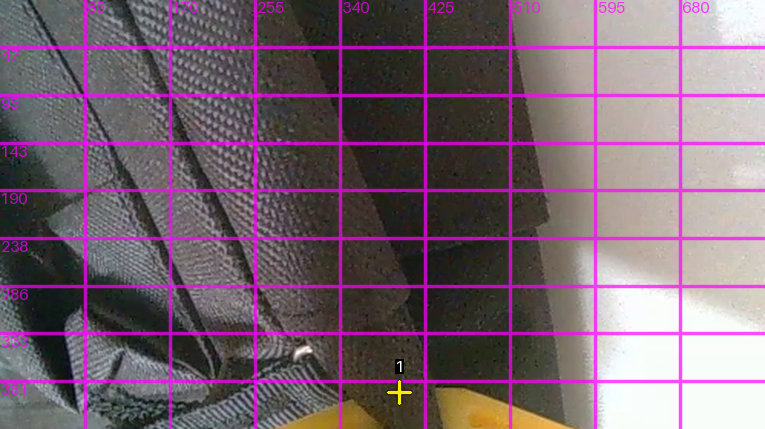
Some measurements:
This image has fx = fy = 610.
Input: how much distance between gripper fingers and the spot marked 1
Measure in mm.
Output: Measured at the fingertips, my distance to the spot marked 1 is 20 millimetres.
